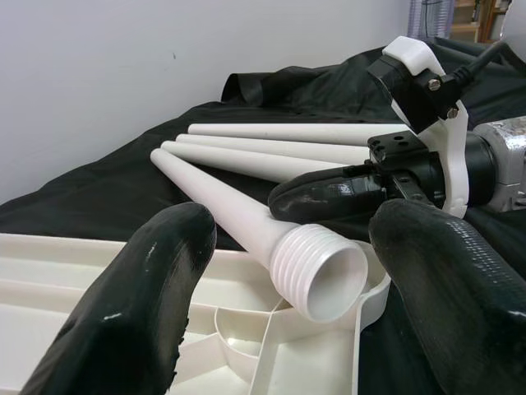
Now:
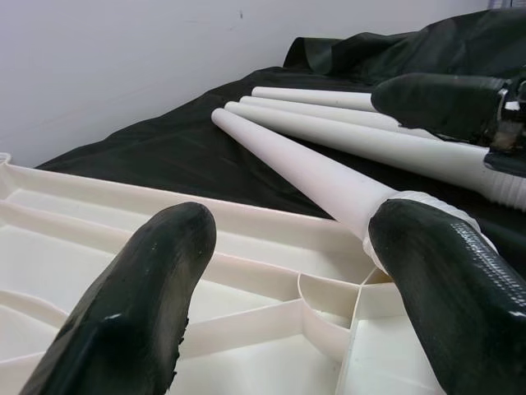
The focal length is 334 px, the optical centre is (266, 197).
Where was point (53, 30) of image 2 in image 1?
out of view
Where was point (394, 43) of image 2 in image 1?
[318, 75]
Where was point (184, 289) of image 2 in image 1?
on the gripper
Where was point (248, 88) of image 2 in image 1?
[185, 126]
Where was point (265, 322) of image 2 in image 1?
[190, 360]
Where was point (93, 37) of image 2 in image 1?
[19, 89]
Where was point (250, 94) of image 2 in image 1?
[186, 131]
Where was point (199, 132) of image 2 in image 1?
[136, 174]
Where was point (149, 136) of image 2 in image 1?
[87, 182]
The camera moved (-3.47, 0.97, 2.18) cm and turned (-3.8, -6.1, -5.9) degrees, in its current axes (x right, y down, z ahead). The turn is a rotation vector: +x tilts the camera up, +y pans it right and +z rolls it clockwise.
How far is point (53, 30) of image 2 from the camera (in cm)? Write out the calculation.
Same point in image 1: out of view, so can't triangulate
Estimated depth ≈ 43.6 cm
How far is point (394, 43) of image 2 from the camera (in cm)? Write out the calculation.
Same point in image 1: (318, 75)
Lens distortion: small
Without the rotation = (318, 75) rotated by (3.8, 6.1, 5.9) degrees = (371, 54)
Shift in x = 371 − 394 = -23 px
Pixels from centre = 371 − 266 = 105 px
Depth = (focal length × move right − pixels from centre × move ahead) ÷ shift = (334 × (-3.47) − 105 × 2.18) ÷ (-23) = (-1158.98 − 228.9) ÷ (-23) = -1387.88 ÷ (-23) = 60.3 cm
